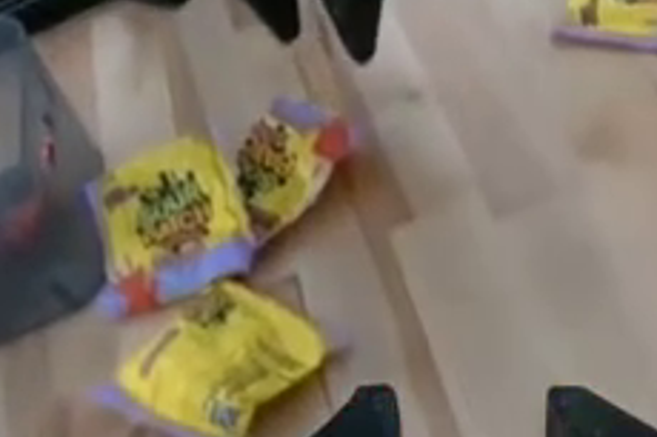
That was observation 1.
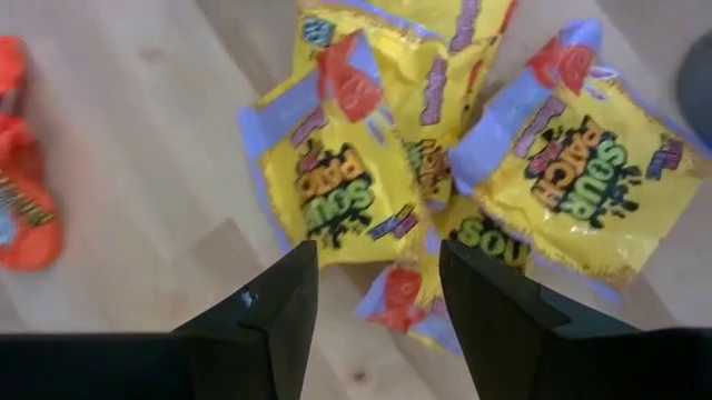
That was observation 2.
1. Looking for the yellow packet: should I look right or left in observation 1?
left
